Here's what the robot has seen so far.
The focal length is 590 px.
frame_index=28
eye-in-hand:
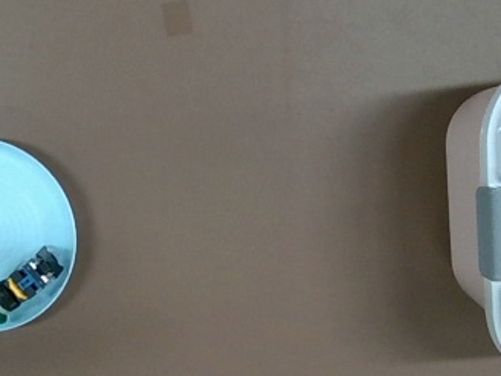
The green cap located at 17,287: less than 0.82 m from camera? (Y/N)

Y

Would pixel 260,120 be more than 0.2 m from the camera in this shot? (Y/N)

Y

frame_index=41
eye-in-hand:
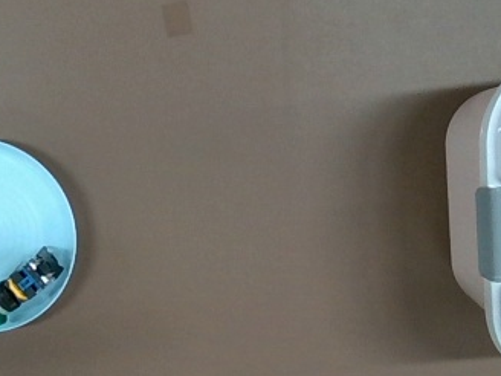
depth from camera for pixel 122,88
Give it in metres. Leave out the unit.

0.533

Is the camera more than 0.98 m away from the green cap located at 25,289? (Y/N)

N

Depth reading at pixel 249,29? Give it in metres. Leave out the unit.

0.537

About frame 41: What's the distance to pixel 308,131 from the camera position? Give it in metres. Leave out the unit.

0.550

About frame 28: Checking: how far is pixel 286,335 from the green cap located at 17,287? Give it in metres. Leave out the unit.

0.255

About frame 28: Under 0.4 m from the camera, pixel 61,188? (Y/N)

N

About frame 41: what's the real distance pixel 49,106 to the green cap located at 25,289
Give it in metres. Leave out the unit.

0.169

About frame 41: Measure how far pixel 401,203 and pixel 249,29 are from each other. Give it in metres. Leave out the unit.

0.210

